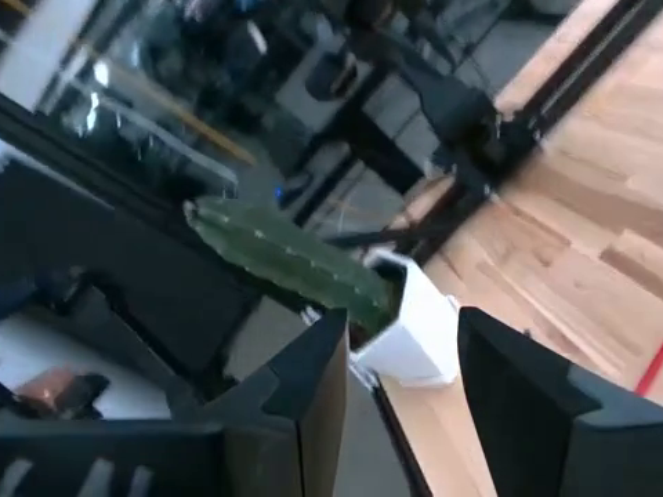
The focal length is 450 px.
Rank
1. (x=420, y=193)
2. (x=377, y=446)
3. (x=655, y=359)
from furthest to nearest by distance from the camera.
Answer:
(x=420, y=193)
(x=377, y=446)
(x=655, y=359)

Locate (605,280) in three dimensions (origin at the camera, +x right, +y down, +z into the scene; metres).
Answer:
(0.295, 0.035, 0.459)

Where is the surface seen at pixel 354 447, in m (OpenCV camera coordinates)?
(0.032, 0.272, 0.609)

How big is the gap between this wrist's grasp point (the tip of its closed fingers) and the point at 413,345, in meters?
0.399

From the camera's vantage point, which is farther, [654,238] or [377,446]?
[377,446]

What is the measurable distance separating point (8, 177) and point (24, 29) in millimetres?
835

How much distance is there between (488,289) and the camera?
580 millimetres

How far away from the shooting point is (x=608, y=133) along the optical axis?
562 millimetres

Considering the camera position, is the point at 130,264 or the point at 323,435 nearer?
the point at 323,435

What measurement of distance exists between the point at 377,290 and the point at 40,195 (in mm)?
2957

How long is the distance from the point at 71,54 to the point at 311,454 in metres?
3.136

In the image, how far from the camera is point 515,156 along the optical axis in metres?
0.656

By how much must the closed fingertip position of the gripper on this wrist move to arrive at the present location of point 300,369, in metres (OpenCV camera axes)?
(-0.024, 0.000, -0.035)

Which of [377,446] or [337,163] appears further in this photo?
[337,163]

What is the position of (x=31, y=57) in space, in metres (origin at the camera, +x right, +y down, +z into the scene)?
(-1.666, -1.066, 2.618)

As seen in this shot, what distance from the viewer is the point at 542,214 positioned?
575 mm

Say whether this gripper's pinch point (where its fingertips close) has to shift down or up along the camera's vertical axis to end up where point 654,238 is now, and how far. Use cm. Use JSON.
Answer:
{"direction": "up", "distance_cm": 3.0}

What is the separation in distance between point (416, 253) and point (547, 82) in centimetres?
34.4

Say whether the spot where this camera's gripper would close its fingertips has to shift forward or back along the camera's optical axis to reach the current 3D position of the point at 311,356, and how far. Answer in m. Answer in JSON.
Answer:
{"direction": "back", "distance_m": 0.030}

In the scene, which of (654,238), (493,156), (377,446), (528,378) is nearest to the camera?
(528,378)

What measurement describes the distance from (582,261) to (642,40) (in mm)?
362

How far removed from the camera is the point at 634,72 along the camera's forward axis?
1.903 ft

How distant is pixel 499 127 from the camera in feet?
2.205

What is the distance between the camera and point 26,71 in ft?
8.720

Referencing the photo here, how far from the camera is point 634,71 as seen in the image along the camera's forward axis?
58.2 centimetres

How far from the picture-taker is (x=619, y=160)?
0.525 metres

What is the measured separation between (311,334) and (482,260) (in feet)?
1.866
